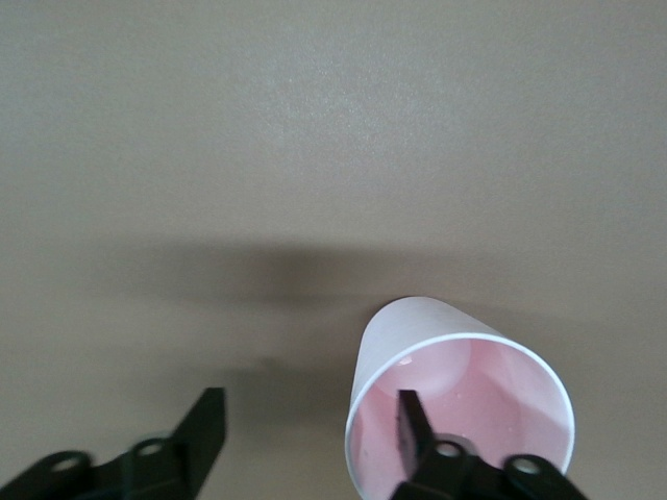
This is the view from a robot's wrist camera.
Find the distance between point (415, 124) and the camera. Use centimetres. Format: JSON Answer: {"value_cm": 19.4}
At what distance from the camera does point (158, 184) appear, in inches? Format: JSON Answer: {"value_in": 7.8}
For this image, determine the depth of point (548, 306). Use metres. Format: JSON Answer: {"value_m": 0.211}
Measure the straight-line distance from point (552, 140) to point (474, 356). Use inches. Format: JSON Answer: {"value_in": 4.5}
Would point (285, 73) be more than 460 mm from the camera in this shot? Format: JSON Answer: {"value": false}
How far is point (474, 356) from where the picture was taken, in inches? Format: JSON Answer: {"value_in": 8.1}
